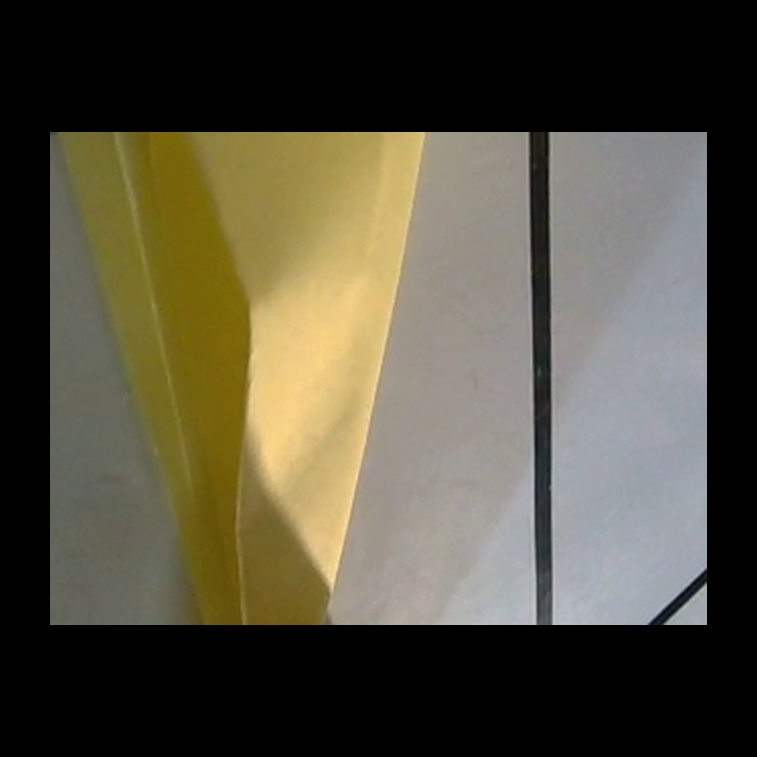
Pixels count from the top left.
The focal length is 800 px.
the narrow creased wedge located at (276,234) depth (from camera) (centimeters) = 6.7
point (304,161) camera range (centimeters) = 6.8
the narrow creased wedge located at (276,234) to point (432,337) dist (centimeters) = 2.7
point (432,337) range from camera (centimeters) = 8.8
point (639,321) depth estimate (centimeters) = 12.0
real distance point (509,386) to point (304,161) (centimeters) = 4.4
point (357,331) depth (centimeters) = 7.7
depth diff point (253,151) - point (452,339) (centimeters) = -2.7
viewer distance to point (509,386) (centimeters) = 10.0
